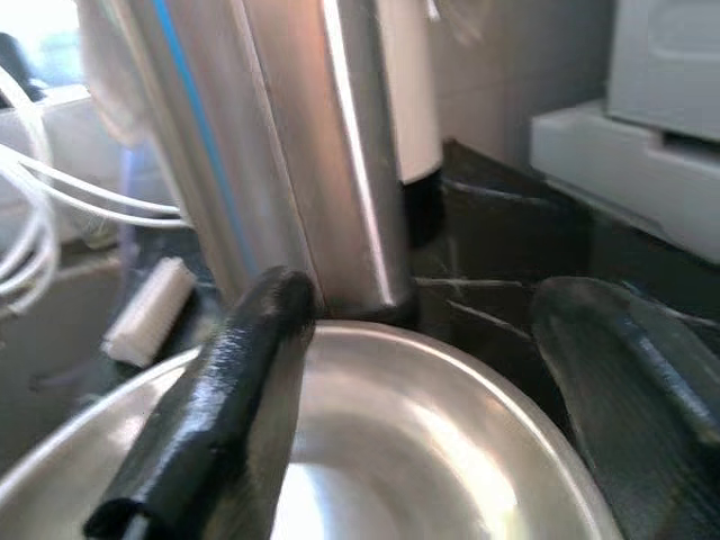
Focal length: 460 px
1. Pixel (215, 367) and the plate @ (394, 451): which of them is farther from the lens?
The plate @ (394, 451)
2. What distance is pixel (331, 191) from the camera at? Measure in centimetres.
21.6 cm
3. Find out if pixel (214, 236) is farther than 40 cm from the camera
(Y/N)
N
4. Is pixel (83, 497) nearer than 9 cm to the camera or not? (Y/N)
N
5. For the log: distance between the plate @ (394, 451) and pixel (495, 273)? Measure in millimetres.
142 mm
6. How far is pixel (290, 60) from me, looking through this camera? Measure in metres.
0.186 m
